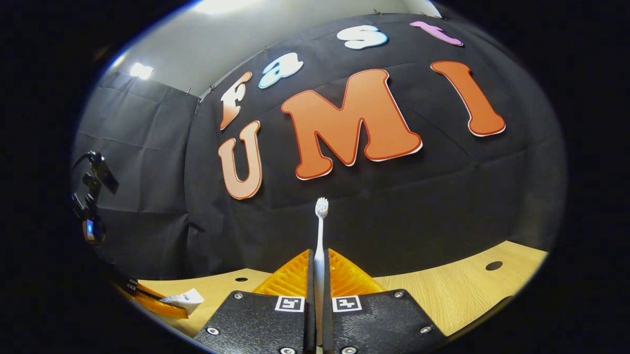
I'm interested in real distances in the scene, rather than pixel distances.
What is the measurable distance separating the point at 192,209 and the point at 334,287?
3.266ft

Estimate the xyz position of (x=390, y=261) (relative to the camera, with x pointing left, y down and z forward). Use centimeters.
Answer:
(-21.9, 26.8, 40.5)

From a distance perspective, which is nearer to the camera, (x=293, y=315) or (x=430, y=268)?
(x=293, y=315)

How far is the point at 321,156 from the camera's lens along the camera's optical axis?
1.649ft

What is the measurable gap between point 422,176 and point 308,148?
13.32 inches

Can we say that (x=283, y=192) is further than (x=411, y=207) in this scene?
Yes

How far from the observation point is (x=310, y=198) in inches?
20.75

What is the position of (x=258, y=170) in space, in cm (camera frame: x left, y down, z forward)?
(21.1, -3.3, 62.7)

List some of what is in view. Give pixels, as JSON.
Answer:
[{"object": "desktop", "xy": [451, 290]}, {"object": "toothbrush", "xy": [320, 259]}]

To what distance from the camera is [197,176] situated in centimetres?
78.3

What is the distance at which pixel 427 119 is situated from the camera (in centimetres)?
35.9

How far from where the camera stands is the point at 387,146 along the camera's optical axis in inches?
16.19

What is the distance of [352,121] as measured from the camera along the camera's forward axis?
1.481 ft

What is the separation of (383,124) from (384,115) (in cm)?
2.8

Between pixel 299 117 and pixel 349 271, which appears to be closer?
pixel 349 271

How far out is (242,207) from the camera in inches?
26.55

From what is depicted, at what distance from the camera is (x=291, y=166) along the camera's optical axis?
55.9cm

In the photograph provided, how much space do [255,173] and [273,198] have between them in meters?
0.141
